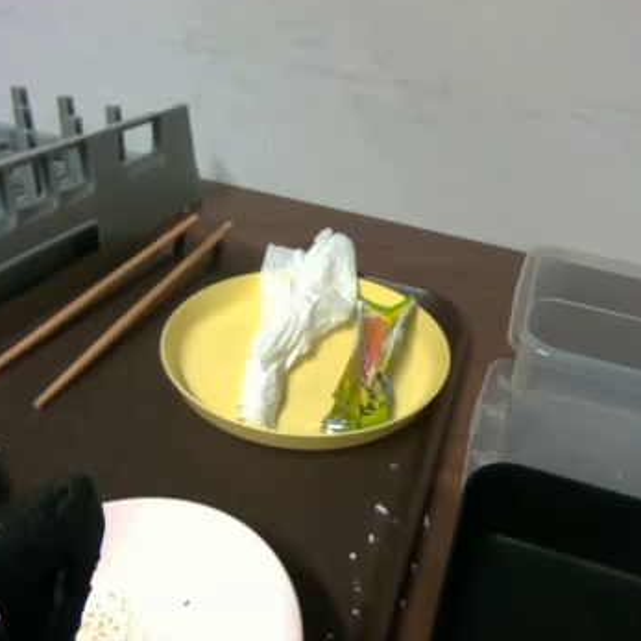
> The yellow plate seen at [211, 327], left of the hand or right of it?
Left.
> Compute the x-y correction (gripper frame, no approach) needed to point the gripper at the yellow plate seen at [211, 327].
12.4 centimeters left; 11.4 centimeters down.
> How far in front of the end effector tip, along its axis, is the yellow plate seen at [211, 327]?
29.7 centimeters.
